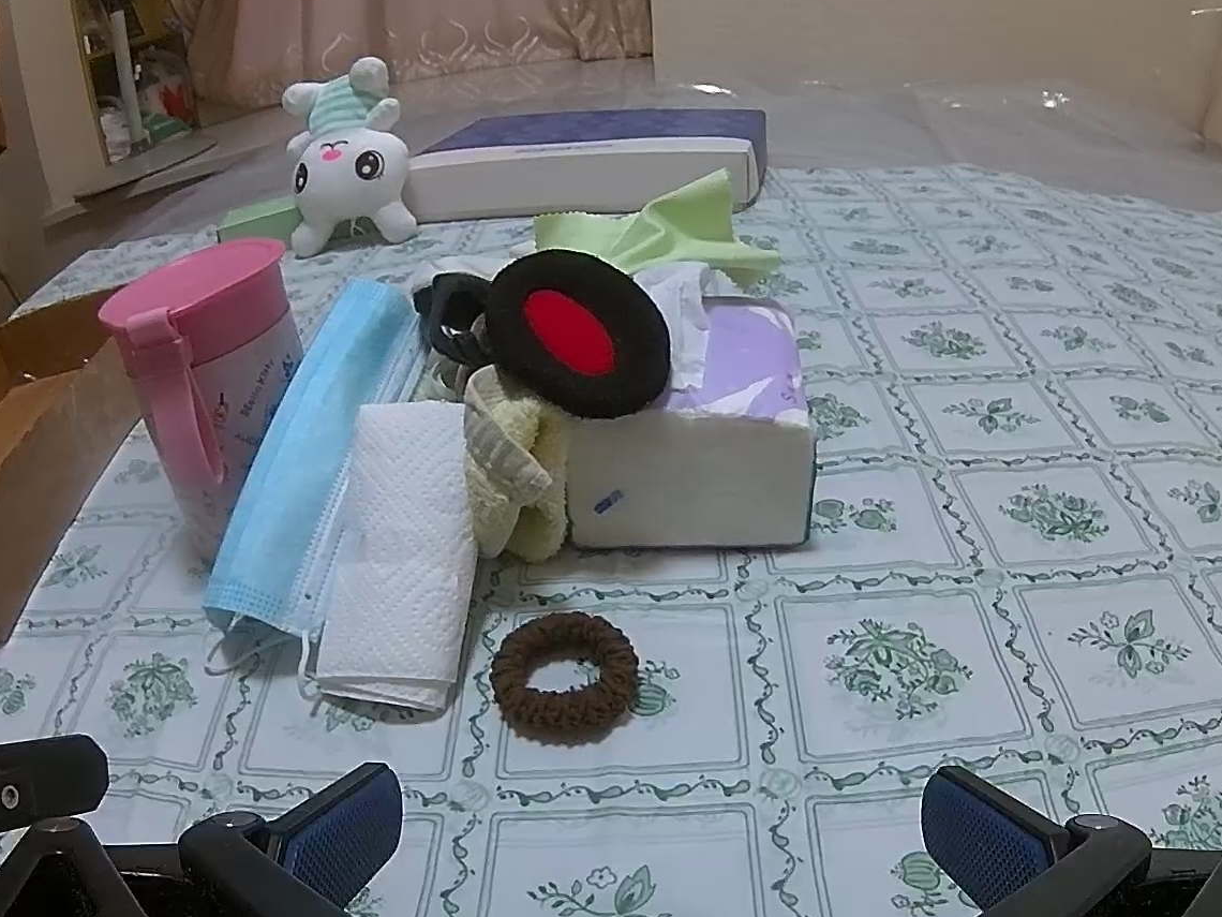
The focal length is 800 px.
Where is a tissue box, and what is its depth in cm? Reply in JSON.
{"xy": [714, 464], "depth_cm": 30.5}
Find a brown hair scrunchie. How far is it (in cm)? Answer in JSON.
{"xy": [553, 716], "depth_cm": 26.3}
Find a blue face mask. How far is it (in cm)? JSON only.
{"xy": [362, 358], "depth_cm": 33.0}
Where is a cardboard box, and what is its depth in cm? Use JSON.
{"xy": [11, 420], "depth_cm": 48.4}
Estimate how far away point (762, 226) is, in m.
0.64
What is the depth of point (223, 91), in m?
1.85
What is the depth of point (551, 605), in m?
0.31
